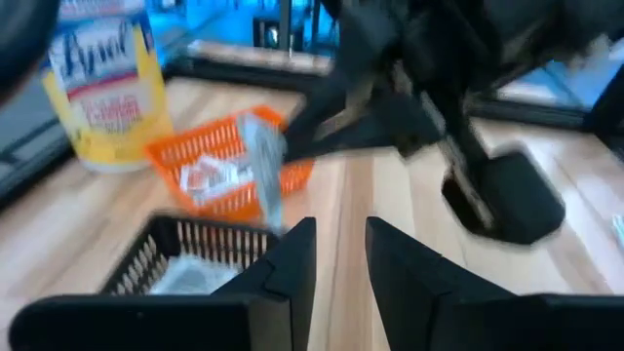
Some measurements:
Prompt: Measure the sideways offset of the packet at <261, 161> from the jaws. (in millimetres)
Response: 36 left

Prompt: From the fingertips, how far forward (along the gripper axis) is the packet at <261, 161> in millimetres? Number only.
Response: 55

